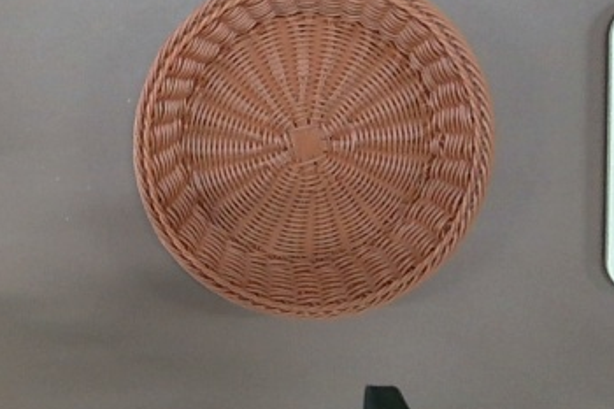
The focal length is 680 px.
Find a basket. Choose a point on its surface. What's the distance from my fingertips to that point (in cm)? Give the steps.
Where the fingertips would meet: pixel (168, 395), depth ≈ 16.3 cm
Basket: pixel (313, 116), depth ≈ 59.3 cm
Forward = object depth - fingertip depth = 59.3 - 16.3 = 43.0 cm
Right of the fingertips ≈ 9.4 cm
Down from the fingertips ≈ -10.5 cm
Distance = √(forward² + right² + down²) = √(43.0² + 9.4² + (-10.5)²) = 45.3 cm
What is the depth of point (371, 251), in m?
0.606
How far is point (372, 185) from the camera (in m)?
0.603
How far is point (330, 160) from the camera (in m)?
0.600
